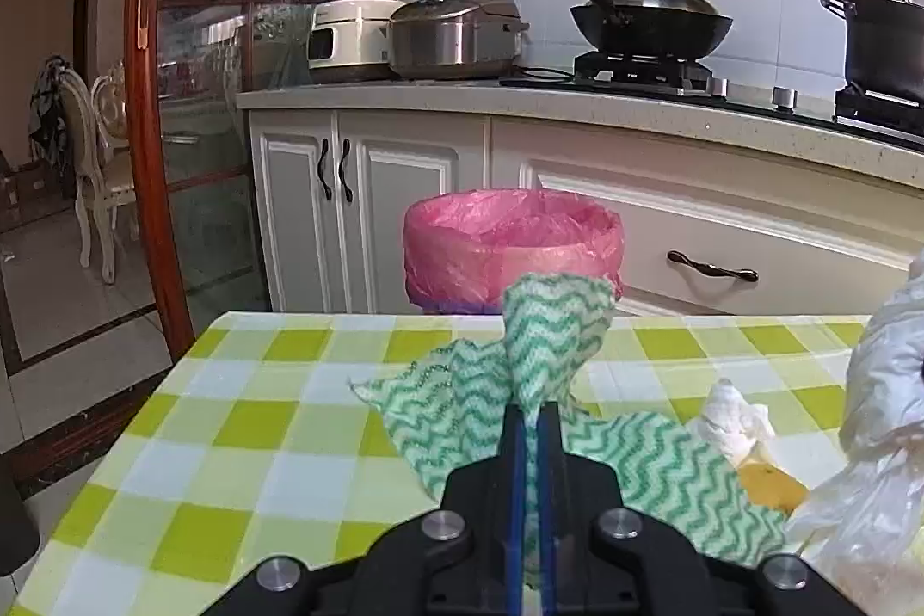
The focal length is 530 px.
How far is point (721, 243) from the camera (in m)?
0.668
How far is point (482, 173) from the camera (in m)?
0.835
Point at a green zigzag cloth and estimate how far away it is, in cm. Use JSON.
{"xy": [535, 354], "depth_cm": 13.1}
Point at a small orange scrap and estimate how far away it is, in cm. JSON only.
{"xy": [772, 487], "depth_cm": 26.5}
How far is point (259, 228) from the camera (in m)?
1.278
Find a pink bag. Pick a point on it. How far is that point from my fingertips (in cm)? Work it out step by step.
Where the fingertips would meet: pixel (531, 429), depth ≈ 13.1 cm
Pink bag: pixel (514, 250), depth ≈ 48.8 cm
Forward = object depth − fingertip depth = 48.8 − 13.1 = 35.7 cm
Right of the fingertips ≈ -1.7 cm
Down from the fingertips ≈ -7.2 cm
Straight-line distance = √(forward² + right² + down²) = √(35.7² + (-1.7)² + (-7.2)²) = 36.5 cm
